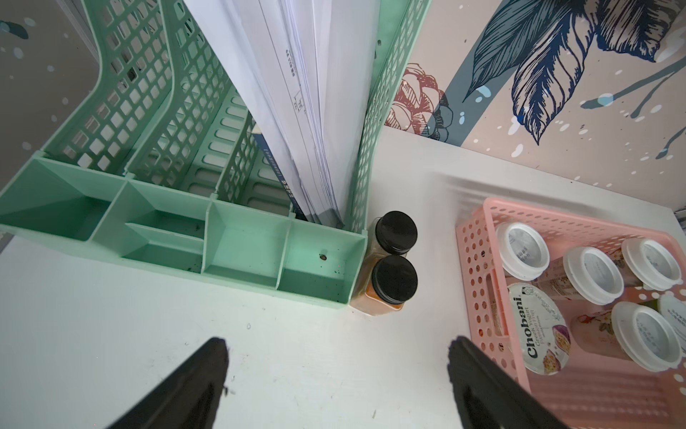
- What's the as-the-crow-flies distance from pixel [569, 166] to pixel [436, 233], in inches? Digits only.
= 14.5
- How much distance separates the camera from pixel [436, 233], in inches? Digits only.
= 15.2
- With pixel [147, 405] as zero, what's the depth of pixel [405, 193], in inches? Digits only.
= 13.5
